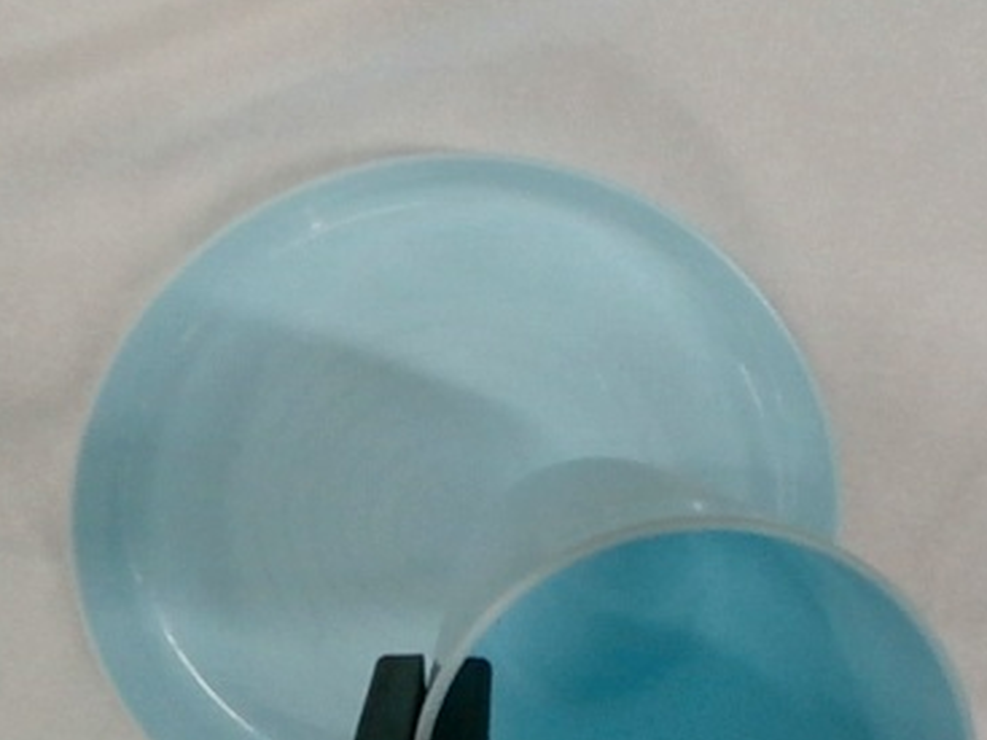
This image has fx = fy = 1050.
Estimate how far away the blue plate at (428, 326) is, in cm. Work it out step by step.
Actual span: about 18.2 cm
Edge pixels: (78, 580), (748, 280)
Span in pixels = sqrt((748 - 78)^2 + (580 - 280)^2) = 734 px
Depth = focal length * actual span / span in pixels = 1050 * 18.2 / 734 = 26.0 cm
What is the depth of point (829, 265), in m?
0.258
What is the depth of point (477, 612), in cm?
14.7
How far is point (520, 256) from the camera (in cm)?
24.9
